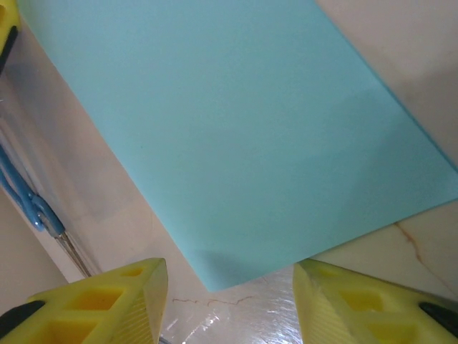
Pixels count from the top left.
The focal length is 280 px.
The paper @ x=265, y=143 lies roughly 4.6 cm from the fingertips.
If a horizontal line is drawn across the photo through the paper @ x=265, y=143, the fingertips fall below it.
